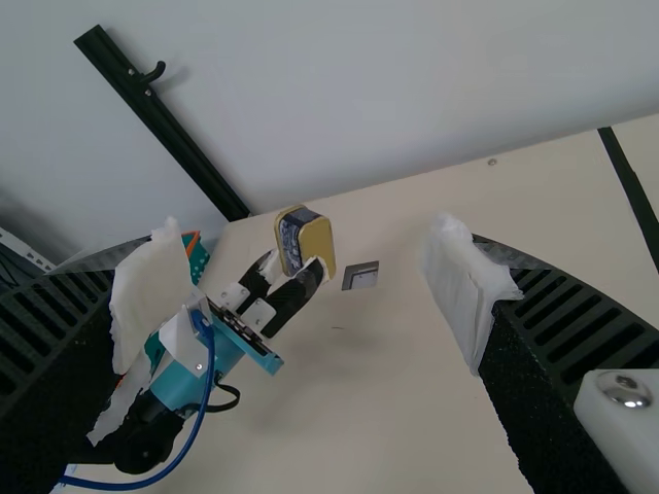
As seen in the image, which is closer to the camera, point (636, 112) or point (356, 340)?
point (356, 340)

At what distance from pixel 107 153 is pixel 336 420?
2.674 feet

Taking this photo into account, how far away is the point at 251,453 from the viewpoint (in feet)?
1.78

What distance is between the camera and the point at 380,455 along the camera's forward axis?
0.47m

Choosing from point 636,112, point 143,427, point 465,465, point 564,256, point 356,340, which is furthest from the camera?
point 636,112

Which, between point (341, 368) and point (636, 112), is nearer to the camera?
point (341, 368)

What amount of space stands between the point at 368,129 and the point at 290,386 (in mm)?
483

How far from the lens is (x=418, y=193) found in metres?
0.73

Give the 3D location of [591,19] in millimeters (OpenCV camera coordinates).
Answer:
(374, -326, 573)

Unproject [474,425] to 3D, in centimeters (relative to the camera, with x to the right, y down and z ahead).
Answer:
(15.7, 19.7, 44.0)

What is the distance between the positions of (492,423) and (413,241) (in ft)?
1.00

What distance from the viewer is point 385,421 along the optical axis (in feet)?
1.60

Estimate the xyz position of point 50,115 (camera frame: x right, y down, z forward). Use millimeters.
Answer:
(-623, -291, 890)

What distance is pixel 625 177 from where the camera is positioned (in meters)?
0.55

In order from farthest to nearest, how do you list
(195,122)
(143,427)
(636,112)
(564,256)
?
(195,122), (636,112), (564,256), (143,427)

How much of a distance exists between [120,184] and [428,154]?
760 mm

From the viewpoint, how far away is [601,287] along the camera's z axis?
471 mm

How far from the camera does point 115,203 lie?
1080 mm

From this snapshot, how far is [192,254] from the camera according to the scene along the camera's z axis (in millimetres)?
857

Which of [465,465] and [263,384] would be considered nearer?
[465,465]

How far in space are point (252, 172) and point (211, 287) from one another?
273 millimetres

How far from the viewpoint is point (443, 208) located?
26.51 inches

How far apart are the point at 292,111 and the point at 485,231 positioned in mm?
422
